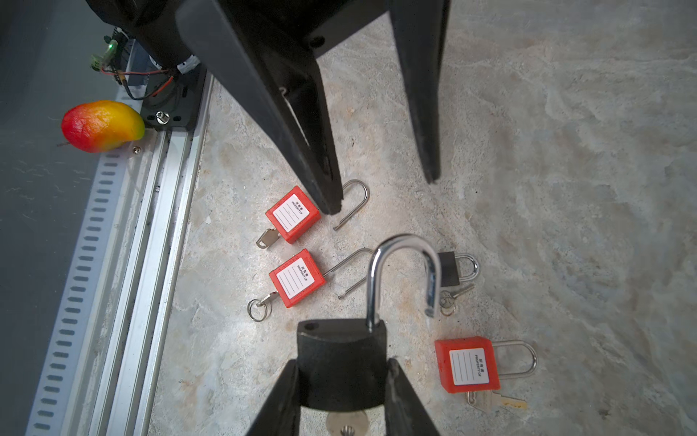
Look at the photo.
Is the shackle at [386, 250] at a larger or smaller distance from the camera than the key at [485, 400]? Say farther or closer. closer
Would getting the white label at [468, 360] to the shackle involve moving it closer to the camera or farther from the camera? closer
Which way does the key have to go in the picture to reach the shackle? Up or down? up
